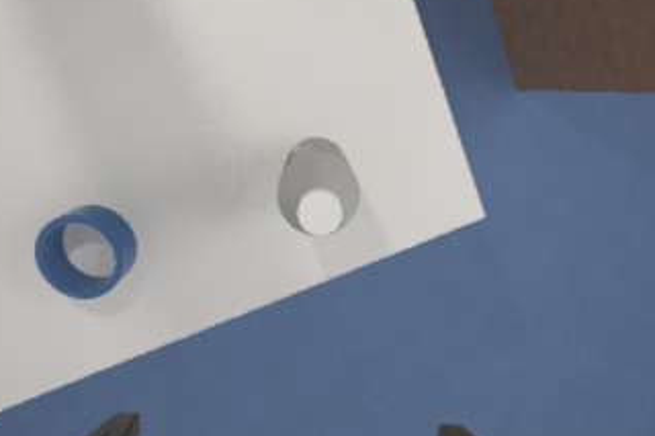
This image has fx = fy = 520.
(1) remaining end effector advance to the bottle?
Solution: around 289 mm
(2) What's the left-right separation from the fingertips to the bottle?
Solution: 15 mm to the right
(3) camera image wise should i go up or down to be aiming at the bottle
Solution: up
